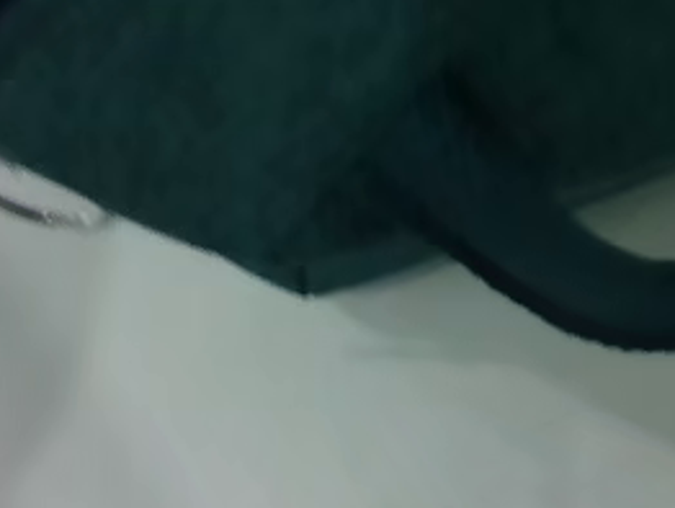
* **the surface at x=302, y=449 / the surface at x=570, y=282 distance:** 13.0 centimetres
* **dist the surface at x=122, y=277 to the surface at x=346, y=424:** 7.1 centimetres
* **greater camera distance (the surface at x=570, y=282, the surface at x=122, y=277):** the surface at x=122, y=277
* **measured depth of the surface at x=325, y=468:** 34.1 centimetres
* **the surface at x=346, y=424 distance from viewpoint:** 34.2 centimetres
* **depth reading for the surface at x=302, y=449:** 34.5 centimetres
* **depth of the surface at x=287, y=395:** 34.9 centimetres
